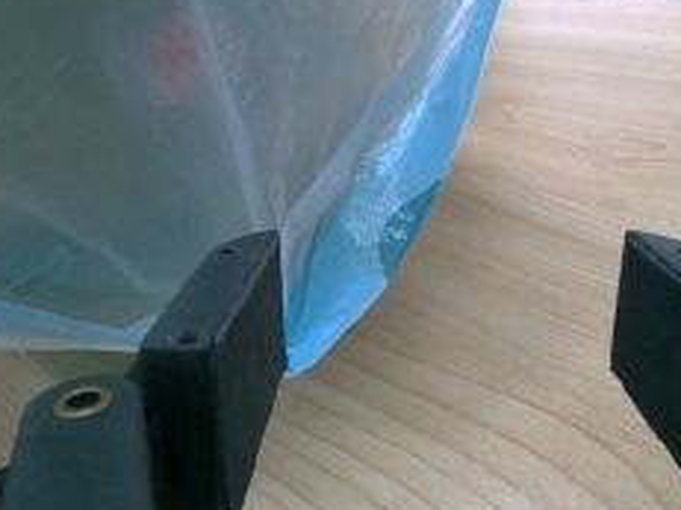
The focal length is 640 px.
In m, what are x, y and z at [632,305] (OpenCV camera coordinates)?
(0.047, 0.008, 0.100)

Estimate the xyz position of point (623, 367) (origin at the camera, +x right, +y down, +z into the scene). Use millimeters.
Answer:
(49, 19, 107)

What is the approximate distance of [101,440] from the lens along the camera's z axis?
0.221ft

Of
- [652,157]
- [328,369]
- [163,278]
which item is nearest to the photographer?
[163,278]

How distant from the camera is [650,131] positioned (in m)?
0.28

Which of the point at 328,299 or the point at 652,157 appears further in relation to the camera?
the point at 652,157

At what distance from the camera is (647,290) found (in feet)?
0.30

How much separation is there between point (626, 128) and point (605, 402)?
15.6cm

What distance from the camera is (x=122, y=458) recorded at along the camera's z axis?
6.5 centimetres

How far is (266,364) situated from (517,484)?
0.326 feet

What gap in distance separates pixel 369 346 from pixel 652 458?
9.5 cm

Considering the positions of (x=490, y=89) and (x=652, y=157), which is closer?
(x=652, y=157)

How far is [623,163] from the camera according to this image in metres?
0.27

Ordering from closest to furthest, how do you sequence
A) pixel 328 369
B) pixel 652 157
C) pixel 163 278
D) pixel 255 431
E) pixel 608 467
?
pixel 255 431
pixel 608 467
pixel 163 278
pixel 328 369
pixel 652 157

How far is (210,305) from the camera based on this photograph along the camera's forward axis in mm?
86

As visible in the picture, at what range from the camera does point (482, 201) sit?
26.8 centimetres

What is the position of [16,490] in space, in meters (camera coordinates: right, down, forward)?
(-0.029, 0.022, 0.061)

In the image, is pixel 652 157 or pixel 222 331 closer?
pixel 222 331

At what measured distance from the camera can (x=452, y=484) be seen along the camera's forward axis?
0.17 metres

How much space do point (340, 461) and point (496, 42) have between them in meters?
0.30

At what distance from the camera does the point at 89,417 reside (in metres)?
0.07

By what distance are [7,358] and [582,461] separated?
0.711 feet

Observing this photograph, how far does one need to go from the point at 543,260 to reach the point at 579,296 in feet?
0.07
